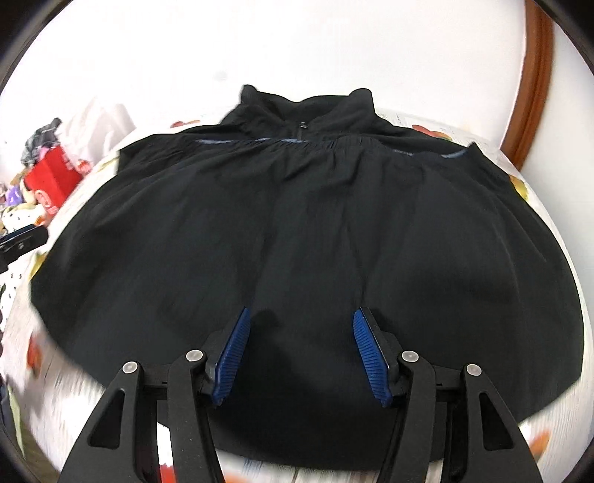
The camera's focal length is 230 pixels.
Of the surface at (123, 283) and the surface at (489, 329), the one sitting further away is the surface at (123, 283).
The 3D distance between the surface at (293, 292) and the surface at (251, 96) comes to 24.6 centimetres.
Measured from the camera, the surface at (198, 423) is 4.2 centimetres away.
